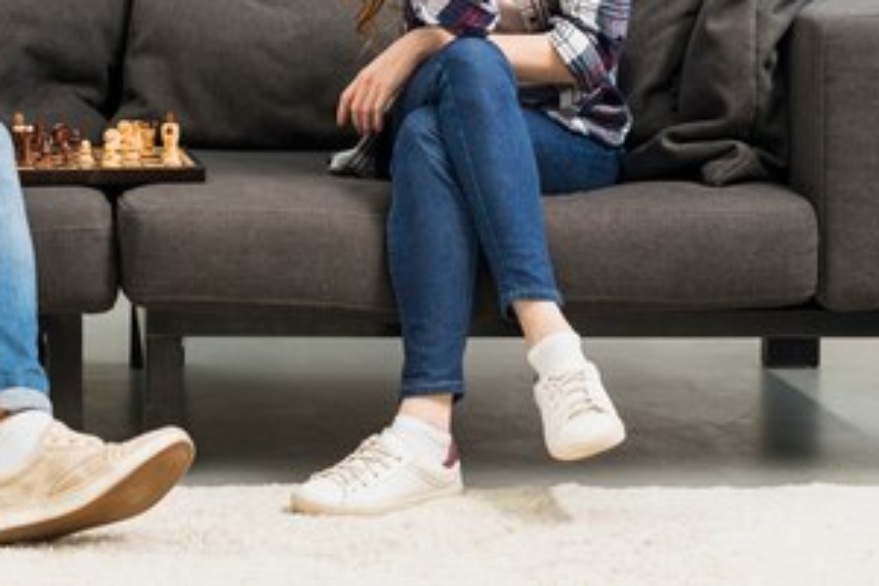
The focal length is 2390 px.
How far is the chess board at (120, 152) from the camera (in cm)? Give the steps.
Edges: (16, 163), (202, 166)
Actual size: about 23.6 cm
Size in the image = sqrt((202 - 16)^2 + (166 - 163)^2) = 186 px
Distance = focal length * actual size / size in the image = 2390 * 23.6 / 186 = 303.2 cm
